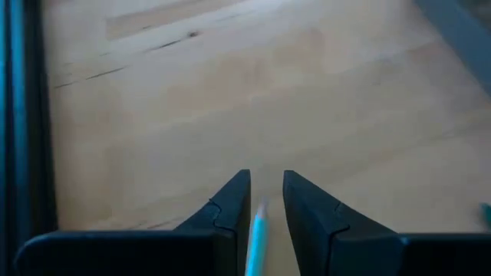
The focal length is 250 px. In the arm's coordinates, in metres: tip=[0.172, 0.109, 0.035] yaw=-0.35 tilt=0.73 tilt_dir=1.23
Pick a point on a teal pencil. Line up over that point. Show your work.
Teal pencil: at (259, 226)
Going straight down, the gripper lands at: (264, 199)
Offset right in the picture ~ -0.004 m
Offset up in the picture ~ -0.016 m
Picture right, in the arm's axes = (cos(yaw), sin(yaw)) = (cos(-0.35), sin(-0.35)) = (0.939, -0.343)
Picture up, in the arm's axes = (-sin(yaw), cos(yaw)) = (0.343, 0.939)
Move = offset right * picture right + offset up * picture up = -0.004 * (0.939, -0.343) + (-0.016) * (0.343, 0.939) = (-0.009, -0.014) m
New position = tip + move = (0.172, 0.109) + (-0.009, -0.014) = (0.163, 0.095) m
Distance to move = sqrt((-0.009)**2 + (-0.014)**2) = 0.017 m
Lined up to begin with (within 0.02 m)? 0.017 < 0.02, so yes
